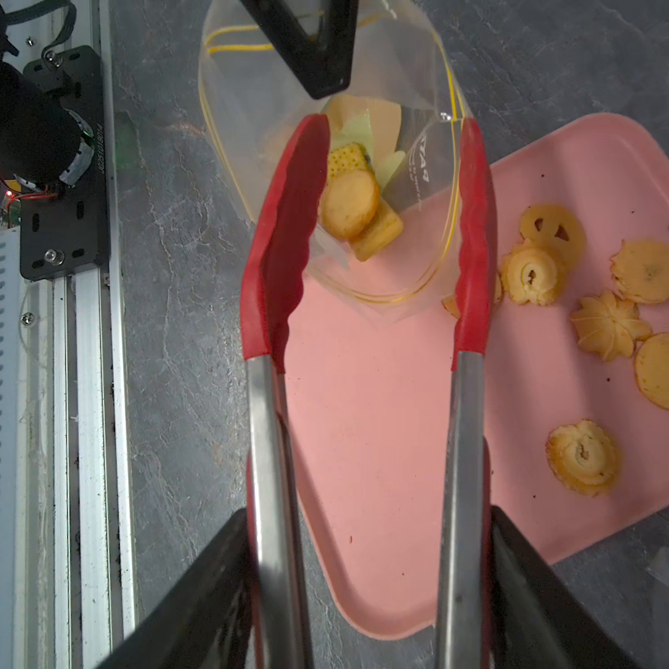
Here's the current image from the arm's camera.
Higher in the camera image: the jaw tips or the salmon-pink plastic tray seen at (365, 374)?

The salmon-pink plastic tray seen at (365, 374)

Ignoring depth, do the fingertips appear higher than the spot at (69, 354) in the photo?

Nope

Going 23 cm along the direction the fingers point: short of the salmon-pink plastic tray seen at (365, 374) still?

Nope

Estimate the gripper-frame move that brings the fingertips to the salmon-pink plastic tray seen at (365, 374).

Left: 0.5 cm, down: 5.4 cm and forward: 15.1 cm

